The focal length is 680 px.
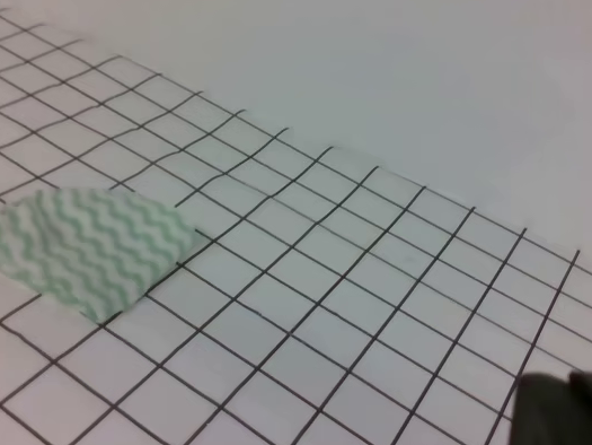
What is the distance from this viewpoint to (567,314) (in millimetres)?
563

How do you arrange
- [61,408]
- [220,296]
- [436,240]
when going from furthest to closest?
[436,240] → [220,296] → [61,408]

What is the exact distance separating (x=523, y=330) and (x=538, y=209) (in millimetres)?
138

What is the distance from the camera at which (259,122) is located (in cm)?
67.7

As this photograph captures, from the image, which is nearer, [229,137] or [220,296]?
[220,296]

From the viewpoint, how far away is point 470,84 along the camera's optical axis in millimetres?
588

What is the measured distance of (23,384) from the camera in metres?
0.382

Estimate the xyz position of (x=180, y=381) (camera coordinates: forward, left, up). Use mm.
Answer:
(410, 69, -96)

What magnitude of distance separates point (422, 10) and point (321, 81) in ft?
0.386

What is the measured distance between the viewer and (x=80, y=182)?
1.813 feet

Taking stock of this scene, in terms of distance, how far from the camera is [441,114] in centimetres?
61.5

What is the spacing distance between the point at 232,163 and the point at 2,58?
0.838ft

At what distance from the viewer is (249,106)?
0.699 m

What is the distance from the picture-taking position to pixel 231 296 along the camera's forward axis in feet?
1.574

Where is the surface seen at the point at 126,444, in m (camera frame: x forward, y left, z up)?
(0.369, 0.092, -0.120)

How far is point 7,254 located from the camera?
17.89 inches

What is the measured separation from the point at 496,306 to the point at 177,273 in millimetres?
254

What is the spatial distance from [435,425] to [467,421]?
0.081 ft

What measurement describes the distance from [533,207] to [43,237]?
41.9cm

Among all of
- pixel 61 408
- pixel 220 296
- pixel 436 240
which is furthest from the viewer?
pixel 436 240

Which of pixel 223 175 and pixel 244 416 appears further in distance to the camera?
pixel 223 175

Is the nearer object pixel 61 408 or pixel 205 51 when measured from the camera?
pixel 61 408

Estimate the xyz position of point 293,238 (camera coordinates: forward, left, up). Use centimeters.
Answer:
(55.4, 0.2, -1.3)
